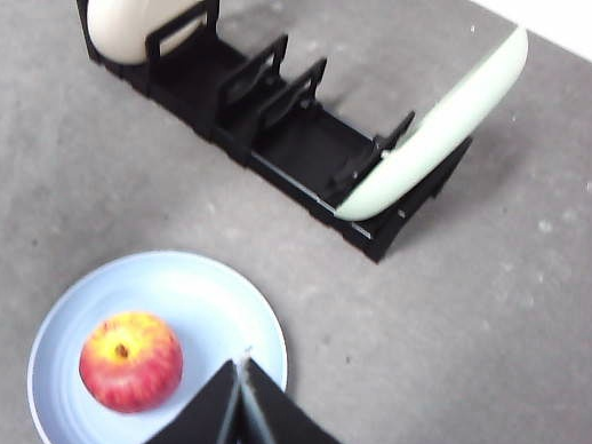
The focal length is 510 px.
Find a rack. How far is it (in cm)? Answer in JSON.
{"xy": [296, 142], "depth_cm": 54.7}
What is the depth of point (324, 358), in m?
0.441
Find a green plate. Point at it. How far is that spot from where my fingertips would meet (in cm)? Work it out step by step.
Where the fingertips would meet: pixel (241, 372), depth ≈ 13.4 cm
Green plate: pixel (439, 131), depth ≈ 34.8 cm
Ahead = object depth - fingertip depth = 34.8 - 13.4 = 21.4 cm
Right of the fingertips ≈ 13.3 cm
Down from the fingertips ≈ -12.1 cm
Distance = √(ahead² + right² + down²) = √(21.4² + 13.3² + (-12.1)²) = 28.0 cm
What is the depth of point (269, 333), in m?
0.433
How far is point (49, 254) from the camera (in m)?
0.469
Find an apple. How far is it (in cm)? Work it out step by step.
Position in the image: (132, 361)
Edge pixels: (79, 362), (182, 362)
Apparent span = 182 - 79 = 103 px
Physical span ≈ 7.2 cm
Distance from the camera = focal length · physical span / apparent span = 510 · 7.2 / 103 = 35.7 cm
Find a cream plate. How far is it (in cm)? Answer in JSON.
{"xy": [125, 23], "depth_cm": 47.8}
